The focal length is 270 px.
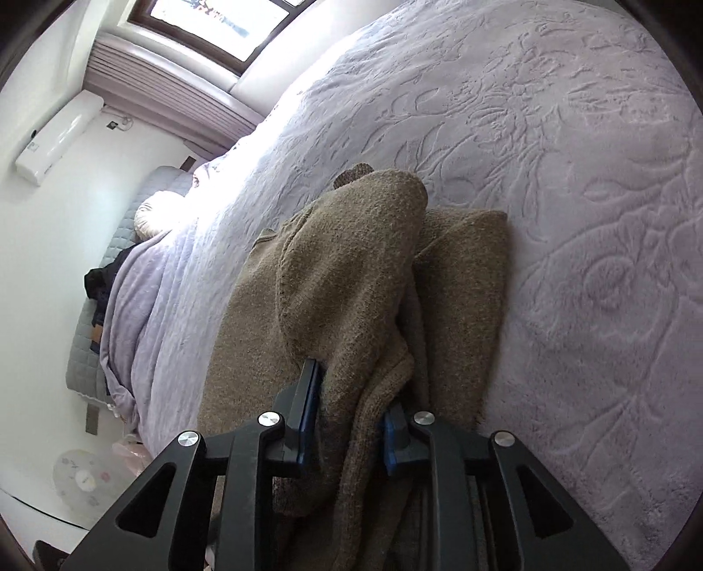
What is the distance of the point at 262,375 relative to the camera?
15.1 centimetres

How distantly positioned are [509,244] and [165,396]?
2.445ft

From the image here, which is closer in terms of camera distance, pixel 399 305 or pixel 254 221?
pixel 399 305

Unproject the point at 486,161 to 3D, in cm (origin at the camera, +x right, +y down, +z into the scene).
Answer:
(7.9, -7.9, 12.2)

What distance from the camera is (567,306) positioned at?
0.070 metres

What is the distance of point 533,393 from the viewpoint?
0.235 ft

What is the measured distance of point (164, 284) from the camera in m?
0.940

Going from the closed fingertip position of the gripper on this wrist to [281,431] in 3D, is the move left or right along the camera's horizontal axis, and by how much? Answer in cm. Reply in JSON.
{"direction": "left", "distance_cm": 2.0}

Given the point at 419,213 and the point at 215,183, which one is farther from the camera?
the point at 215,183

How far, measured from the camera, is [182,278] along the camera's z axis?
920 mm

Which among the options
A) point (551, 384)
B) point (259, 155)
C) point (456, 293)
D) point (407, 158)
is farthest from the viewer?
point (259, 155)

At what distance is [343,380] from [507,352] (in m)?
0.060

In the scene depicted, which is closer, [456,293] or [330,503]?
[330,503]

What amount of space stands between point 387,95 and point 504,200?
0.756ft

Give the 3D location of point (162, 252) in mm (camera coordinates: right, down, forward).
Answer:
(-822, -226, 1011)

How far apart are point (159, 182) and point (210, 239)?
1.190m

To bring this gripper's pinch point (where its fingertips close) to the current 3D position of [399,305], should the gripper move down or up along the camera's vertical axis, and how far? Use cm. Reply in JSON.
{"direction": "up", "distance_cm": 3.5}

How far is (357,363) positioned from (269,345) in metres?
0.079

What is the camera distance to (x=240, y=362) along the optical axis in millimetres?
163

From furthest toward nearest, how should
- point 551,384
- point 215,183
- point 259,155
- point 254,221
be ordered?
point 215,183
point 259,155
point 254,221
point 551,384

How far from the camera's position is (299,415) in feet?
0.260

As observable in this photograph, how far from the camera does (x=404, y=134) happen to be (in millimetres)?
194

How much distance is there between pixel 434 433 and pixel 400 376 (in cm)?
2.4

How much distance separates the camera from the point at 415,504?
3.29 inches

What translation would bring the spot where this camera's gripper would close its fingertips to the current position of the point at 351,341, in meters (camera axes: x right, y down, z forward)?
(0.001, -0.023, -0.038)

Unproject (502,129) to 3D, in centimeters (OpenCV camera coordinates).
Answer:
(9.3, -10.2, 11.6)

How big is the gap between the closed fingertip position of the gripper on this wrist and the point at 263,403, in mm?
57
